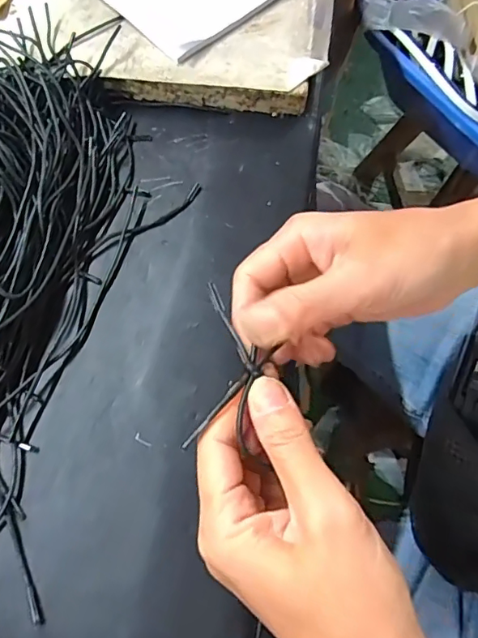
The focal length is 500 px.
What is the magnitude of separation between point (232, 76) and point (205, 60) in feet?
0.095

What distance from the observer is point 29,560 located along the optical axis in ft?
0.910

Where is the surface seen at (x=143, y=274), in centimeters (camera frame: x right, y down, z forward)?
(-6.4, -3.1, 32.7)

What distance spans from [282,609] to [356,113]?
4.002 feet

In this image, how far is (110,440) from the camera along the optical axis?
0.296 meters

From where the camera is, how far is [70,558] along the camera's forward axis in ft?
0.914

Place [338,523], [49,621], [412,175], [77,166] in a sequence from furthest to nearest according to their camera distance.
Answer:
[412,175] → [77,166] → [49,621] → [338,523]

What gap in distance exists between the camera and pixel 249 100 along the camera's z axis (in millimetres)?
362

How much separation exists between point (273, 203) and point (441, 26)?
38.7 cm

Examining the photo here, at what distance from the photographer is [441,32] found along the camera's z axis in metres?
0.550

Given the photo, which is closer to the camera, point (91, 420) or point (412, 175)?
point (91, 420)

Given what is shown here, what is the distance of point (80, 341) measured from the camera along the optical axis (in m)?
0.312

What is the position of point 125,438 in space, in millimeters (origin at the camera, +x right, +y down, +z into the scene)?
(-65, 63, 296)

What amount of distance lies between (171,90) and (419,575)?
384mm

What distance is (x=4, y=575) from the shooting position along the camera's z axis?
10.80 inches

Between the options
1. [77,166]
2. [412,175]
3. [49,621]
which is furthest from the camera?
[412,175]

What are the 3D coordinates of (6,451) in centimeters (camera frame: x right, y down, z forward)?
(-13.1, 7.1, 29.0)

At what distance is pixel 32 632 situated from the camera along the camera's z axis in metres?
0.269

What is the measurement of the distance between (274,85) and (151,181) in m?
0.116

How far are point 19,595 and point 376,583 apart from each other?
17.8cm

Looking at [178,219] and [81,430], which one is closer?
[81,430]

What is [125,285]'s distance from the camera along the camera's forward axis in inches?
12.81
